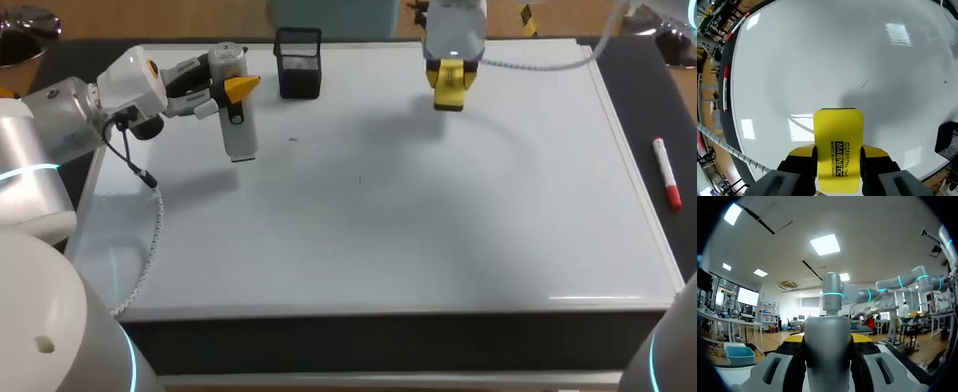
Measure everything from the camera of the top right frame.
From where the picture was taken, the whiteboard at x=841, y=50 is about 0.18 metres away.
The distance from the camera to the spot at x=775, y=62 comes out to 0.20 metres.
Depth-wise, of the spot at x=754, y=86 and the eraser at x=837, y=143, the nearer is the eraser at x=837, y=143.
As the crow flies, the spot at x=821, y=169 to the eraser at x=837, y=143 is 0.03 metres.
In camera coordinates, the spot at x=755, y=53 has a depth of 0.21 metres.
